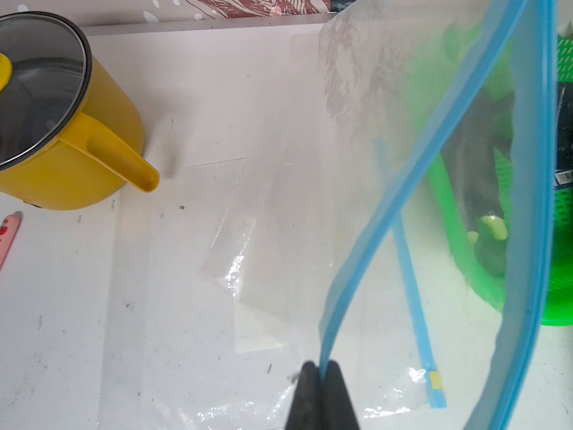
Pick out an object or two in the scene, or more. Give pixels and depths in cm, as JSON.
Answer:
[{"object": "smooth white tabletop", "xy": [55, 361], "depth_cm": 36.8}]

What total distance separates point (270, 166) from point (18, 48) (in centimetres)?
26.8

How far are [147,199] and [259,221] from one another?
5.44 inches

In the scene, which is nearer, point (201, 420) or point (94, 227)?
point (201, 420)

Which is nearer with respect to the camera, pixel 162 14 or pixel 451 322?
pixel 451 322

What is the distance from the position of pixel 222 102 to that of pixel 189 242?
177 mm

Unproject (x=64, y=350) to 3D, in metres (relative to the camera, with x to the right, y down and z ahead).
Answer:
(-0.223, 0.128, 0.369)

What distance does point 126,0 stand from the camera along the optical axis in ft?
1.624

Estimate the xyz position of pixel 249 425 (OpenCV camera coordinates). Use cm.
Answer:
(-3.2, 18.1, 32.4)

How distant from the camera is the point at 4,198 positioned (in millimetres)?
435

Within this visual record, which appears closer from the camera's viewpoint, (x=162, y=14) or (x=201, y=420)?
(x=201, y=420)

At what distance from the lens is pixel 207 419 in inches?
13.02

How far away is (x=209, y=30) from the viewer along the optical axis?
18.81 inches

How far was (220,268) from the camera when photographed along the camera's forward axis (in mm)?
370

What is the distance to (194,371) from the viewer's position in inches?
13.57

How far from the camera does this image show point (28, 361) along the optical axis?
0.372 meters

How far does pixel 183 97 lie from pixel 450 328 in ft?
1.347

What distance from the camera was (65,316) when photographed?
38.0 centimetres
